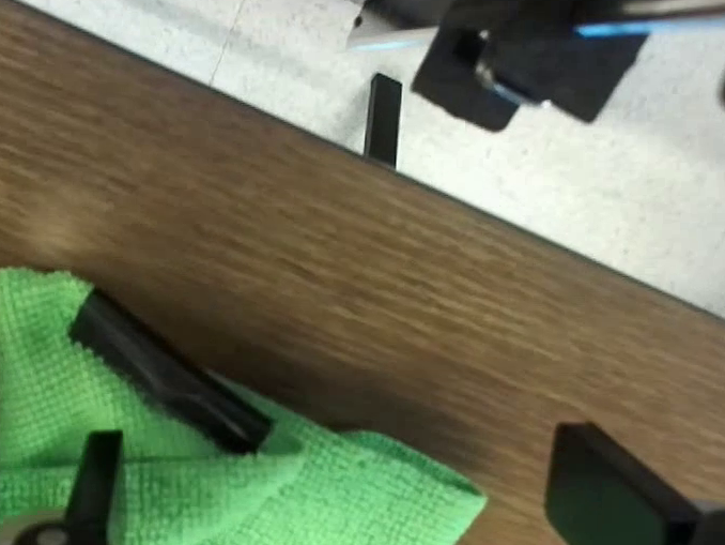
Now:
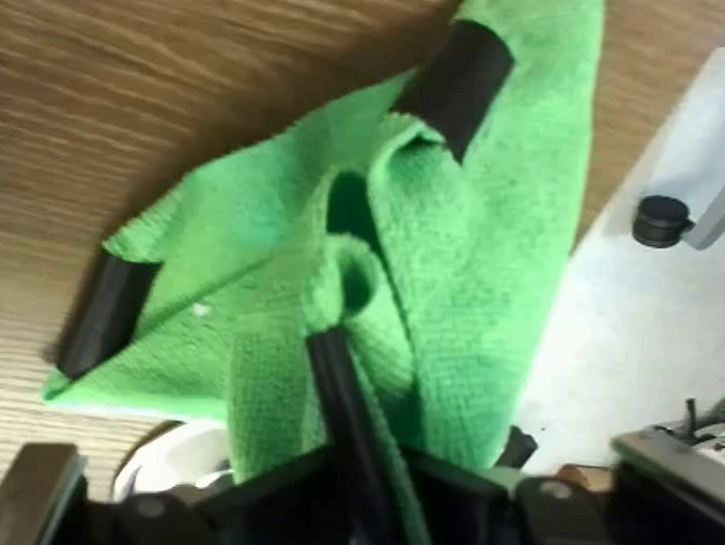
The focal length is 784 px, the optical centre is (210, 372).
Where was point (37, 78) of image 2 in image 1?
hidden
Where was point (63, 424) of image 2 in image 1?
out of view
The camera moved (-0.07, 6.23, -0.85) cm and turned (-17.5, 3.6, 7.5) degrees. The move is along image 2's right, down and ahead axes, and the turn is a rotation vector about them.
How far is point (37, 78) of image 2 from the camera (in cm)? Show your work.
In image 1: hidden, so can't triangulate
Depth ~ 20.6 cm
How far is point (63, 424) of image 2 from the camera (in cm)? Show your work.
In image 1: out of view, so can't triangulate
Depth ~ 28.5 cm
